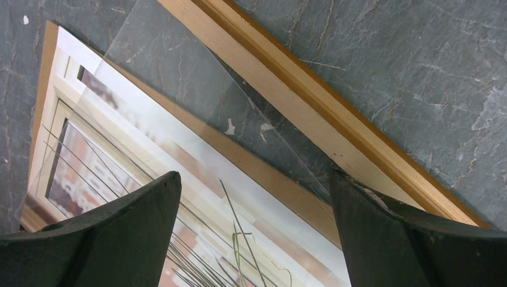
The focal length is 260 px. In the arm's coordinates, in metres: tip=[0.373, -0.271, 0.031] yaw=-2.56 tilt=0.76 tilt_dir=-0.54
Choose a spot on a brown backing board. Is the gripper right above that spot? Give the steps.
Brown backing board: at (47, 48)
Spot straight below the gripper: (264, 168)
Offset right in the picture ≈ -0.188 m
Offset up in the picture ≈ 0.083 m
Picture right, in the arm's axes = (cos(yaw), sin(yaw)) = (cos(-2.56), sin(-2.56)) = (-0.836, -0.549)
Picture up, in the arm's axes = (-sin(yaw), cos(yaw)) = (0.549, -0.836)
Move = offset right * picture right + offset up * picture up = -0.188 * (-0.836, -0.549) + 0.083 * (0.549, -0.836) = (0.203, 0.034) m
Goal = tip + move = (0.373, -0.271) + (0.203, 0.034) = (0.576, -0.237) m
Length of the move = sqrt(0.203^2 + 0.034^2) = 0.206 m
Lined up (within 0.02 m)? 0.206 >= 0.02, so no
